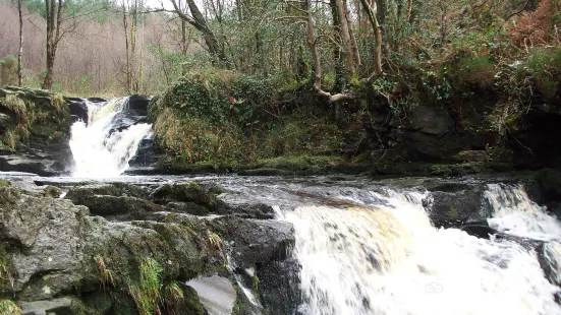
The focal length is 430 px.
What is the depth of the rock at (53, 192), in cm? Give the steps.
Edges: (43, 188), (61, 194)
Physical size ≈ 21.0 cm
Apparent size = √((61 − 43)² + (194 − 188)²) = 19 px
Depth = focal length × physical size / apparent size = 430 × 21.0 / 19 = 475.3 cm
